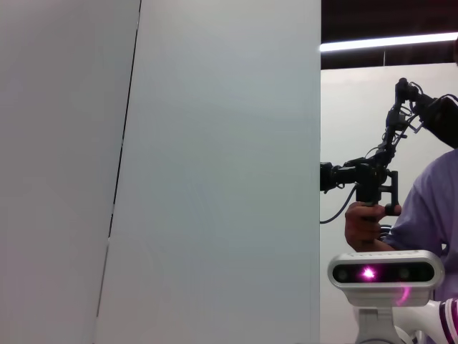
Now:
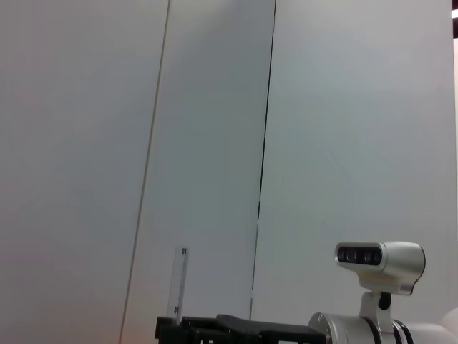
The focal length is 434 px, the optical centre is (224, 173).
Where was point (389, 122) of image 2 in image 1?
[257, 141]
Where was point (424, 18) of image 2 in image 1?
[294, 38]
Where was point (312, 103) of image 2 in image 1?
[178, 113]
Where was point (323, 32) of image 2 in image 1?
[192, 37]
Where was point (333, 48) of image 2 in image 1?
[202, 56]
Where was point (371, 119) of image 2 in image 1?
[239, 136]
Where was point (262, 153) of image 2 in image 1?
[117, 166]
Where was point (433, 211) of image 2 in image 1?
[297, 237]
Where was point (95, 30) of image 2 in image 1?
out of view
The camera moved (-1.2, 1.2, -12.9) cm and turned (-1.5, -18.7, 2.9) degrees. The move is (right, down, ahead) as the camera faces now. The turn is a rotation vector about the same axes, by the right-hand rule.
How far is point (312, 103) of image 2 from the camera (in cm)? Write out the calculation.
In image 1: (178, 113)
Lens distortion: small
Without the rotation = (178, 113) rotated by (1.5, 18.7, -2.9) degrees = (318, 99)
Parallax in x = 318 - 312 = 6 px, too small to triangulate
Estimated depth ≈ 100.9 cm
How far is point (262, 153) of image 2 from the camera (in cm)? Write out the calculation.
In image 1: (117, 166)
Lens distortion: small
Without the rotation = (117, 166) rotated by (1.5, 18.7, -2.9) degrees = (260, 157)
Parallax in y = 157 - 153 = 4 px, too small to triangulate
Estimated depth ≈ 102.6 cm
